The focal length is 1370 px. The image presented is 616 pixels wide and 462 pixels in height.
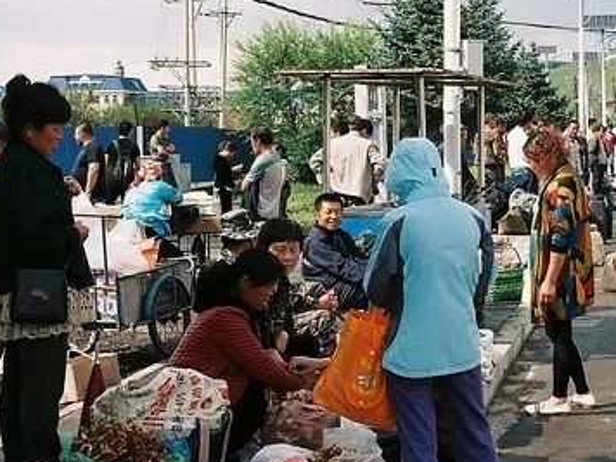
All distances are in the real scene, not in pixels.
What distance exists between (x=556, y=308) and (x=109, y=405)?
3579 mm

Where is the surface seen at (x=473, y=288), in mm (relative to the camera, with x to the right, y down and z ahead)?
(736, 255, 6081)

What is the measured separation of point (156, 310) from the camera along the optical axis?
1027 cm

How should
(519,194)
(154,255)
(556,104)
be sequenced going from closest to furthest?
1. (154,255)
2. (519,194)
3. (556,104)

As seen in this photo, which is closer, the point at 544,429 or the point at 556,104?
the point at 544,429

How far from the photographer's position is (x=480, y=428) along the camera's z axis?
6077 millimetres

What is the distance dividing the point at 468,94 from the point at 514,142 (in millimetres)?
1310

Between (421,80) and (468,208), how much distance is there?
22.6ft

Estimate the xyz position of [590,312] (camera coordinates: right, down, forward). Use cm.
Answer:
(279, 80, 1342)

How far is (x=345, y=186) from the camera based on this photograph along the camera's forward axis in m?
15.6

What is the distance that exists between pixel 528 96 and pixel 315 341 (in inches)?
1418

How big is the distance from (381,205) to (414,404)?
274 inches

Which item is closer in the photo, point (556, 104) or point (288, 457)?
point (288, 457)

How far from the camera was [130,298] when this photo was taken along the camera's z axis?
9.94 m

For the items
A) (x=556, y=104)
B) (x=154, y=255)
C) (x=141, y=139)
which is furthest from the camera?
(x=556, y=104)

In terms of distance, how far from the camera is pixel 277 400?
7.08m

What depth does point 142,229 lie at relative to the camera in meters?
11.1

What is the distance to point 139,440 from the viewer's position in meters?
5.51

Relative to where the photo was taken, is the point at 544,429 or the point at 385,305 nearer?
the point at 385,305

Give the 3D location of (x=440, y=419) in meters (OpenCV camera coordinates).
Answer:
(0.61, 0.87, 6.30)

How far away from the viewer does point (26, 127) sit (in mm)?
5959

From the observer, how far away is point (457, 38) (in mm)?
14192

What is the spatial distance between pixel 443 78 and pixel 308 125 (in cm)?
3751
